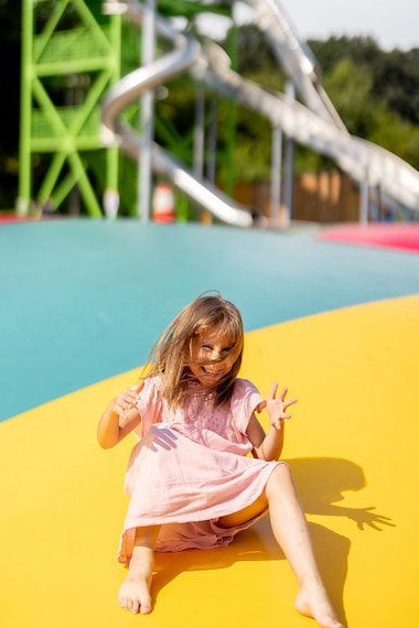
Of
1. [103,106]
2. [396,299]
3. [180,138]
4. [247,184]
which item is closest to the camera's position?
[396,299]

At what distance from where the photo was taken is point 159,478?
1702 mm

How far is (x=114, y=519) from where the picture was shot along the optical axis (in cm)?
187

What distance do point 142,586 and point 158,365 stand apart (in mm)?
464

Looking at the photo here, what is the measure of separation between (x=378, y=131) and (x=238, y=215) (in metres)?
13.8

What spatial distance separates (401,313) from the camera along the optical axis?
306 cm

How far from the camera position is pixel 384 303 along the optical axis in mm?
3250

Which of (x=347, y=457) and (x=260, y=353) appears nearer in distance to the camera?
(x=347, y=457)

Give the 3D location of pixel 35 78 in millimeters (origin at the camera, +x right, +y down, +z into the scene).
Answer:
(-2999, -4065, 15442)

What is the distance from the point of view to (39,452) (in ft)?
7.06

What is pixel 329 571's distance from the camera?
1673 mm

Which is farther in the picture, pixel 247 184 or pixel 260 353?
pixel 247 184

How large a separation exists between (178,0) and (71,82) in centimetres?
262

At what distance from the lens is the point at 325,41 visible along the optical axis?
100 feet

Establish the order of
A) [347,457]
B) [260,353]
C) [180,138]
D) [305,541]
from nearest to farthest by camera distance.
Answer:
[305,541]
[347,457]
[260,353]
[180,138]

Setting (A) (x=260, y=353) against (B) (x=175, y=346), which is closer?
(B) (x=175, y=346)

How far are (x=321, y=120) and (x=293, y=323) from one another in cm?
1230

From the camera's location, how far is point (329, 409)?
7.56 ft

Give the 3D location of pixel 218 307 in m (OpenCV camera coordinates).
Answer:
(0.02, -0.01, 1.80)

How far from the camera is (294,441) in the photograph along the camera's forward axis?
2.17 m

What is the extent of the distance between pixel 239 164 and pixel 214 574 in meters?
21.6

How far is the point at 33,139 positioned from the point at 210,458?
1470 centimetres

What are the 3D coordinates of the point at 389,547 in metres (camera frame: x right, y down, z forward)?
(0.35, 0.45, 1.76)
